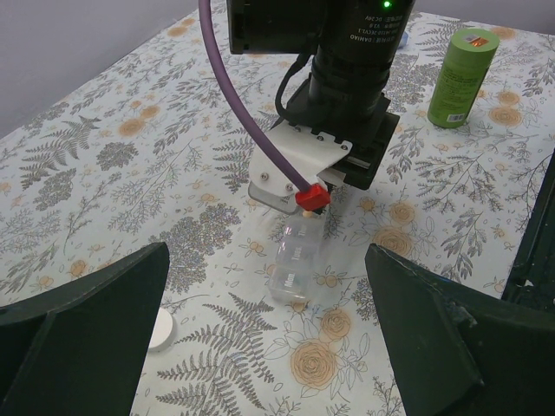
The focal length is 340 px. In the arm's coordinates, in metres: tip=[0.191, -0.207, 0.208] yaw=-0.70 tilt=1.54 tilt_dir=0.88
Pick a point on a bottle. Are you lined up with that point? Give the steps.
Bottle: at (473, 47)
Where the gripper would land if lowered vertically: (290, 363)
Offset right in the image ≈ 0.212 m
Offset up in the image ≈ 0.290 m
Image right, in the arm's axes = (cos(yaw), sin(yaw)) = (cos(-0.70), sin(-0.70)) = (0.765, -0.644)
Image up, in the arm's axes = (-sin(yaw), cos(yaw)) = (0.644, 0.765)
Move = offset right * image right + offset up * image up = 0.212 * (0.765, -0.644) + 0.290 * (0.644, 0.765) = (0.349, 0.085) m
New position = tip + move = (0.191, -0.207) + (0.349, 0.085) = (0.540, -0.122) m
Length of the move = sqrt(0.349^2 + 0.085^2) = 0.359 m
Lined up (within 0.02 m)? 0.359 >= 0.02, so no
